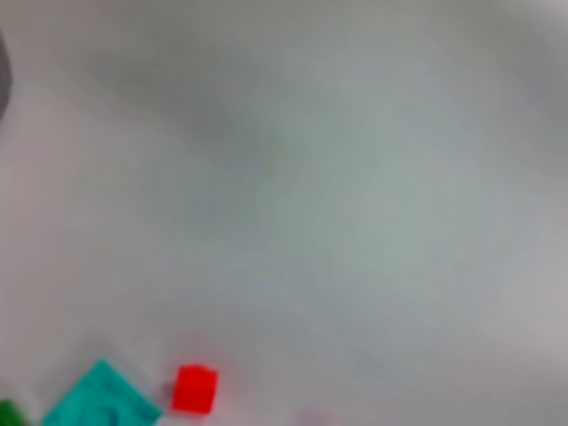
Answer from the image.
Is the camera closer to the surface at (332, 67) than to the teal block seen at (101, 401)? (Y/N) N.
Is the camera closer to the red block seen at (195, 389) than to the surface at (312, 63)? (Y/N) Y.
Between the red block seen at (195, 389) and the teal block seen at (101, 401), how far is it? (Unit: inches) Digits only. 1.4
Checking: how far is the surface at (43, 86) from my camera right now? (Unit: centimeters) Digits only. 25.3
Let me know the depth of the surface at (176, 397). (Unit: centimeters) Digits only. 20.9
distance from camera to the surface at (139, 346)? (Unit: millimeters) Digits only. 222
